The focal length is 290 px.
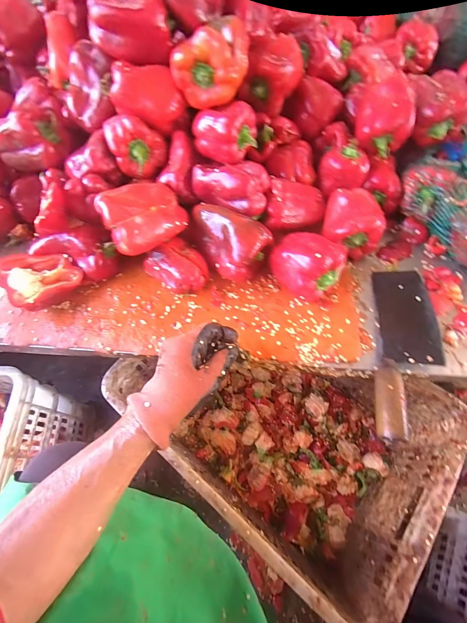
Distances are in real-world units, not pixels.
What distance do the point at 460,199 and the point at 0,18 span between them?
88.2 centimetres

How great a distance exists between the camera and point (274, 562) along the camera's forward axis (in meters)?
0.367

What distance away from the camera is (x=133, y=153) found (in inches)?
16.73

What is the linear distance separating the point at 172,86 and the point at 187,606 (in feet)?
2.167

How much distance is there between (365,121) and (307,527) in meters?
0.716

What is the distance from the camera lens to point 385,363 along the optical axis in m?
0.356

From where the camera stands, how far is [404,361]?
0.364m

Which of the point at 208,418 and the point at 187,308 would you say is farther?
the point at 208,418

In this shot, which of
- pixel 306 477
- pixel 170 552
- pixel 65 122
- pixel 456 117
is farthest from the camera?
pixel 306 477

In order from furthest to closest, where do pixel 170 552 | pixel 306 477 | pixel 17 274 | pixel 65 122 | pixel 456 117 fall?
pixel 306 477
pixel 65 122
pixel 456 117
pixel 17 274
pixel 170 552

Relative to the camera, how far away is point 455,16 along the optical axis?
0.645 meters

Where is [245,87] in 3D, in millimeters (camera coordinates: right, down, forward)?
(19, -341, 437)

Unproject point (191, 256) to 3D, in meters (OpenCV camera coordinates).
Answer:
(-0.057, -0.076, 0.395)

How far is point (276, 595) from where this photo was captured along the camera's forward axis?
542 millimetres

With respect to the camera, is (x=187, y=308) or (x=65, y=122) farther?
(x=65, y=122)

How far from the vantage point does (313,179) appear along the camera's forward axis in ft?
1.501

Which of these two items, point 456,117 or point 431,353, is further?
point 456,117

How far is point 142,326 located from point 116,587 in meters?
0.280

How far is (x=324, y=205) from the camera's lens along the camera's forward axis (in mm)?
454

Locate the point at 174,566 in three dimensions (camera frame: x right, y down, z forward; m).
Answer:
(-0.069, 0.301, 0.339)

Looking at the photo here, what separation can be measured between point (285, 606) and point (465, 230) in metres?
0.708

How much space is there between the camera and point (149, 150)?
431 mm

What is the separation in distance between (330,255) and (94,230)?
13.08 inches
